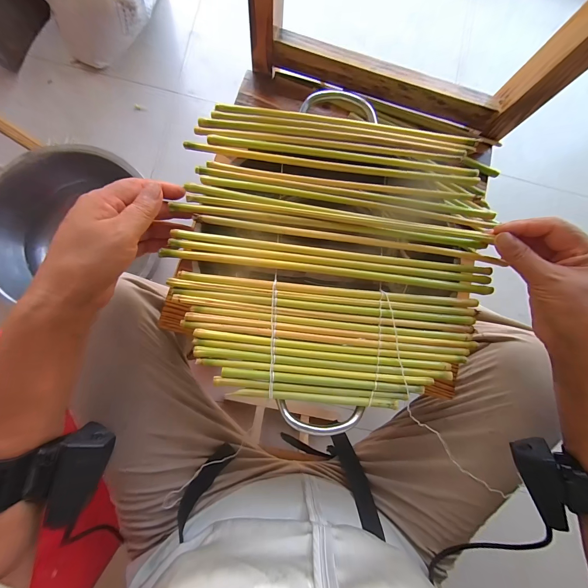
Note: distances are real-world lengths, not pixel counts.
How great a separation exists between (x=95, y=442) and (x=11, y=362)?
0.082m

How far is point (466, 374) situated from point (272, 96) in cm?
44.8

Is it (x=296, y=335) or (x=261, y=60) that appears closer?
(x=296, y=335)

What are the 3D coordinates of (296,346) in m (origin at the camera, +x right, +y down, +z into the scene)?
(0.003, 0.050, 0.273)

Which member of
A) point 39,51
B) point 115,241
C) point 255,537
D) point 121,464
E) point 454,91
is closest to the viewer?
point 115,241

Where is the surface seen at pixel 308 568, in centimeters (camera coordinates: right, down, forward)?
(1.1, 21.2, 21.9)

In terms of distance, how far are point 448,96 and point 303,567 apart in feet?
1.711

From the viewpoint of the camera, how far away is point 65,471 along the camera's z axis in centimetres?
21.3

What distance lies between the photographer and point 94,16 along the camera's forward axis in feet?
2.347

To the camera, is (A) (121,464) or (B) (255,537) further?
(A) (121,464)

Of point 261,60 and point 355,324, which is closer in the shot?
point 355,324

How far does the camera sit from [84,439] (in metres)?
0.218

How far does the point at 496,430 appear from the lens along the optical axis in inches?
12.29

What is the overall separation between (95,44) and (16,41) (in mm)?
231

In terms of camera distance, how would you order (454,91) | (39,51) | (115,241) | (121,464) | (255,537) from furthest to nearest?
(39,51) → (454,91) → (121,464) → (255,537) → (115,241)

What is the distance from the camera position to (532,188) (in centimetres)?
103.0

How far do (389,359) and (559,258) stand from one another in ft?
0.582

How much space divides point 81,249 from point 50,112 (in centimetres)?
94.4

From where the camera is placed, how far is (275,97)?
0.384 metres

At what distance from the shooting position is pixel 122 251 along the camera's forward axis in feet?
0.739

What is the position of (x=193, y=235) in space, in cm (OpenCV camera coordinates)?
(-9.7, -5.7, 27.6)

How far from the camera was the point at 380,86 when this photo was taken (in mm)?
372

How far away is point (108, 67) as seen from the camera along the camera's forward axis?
82.3cm
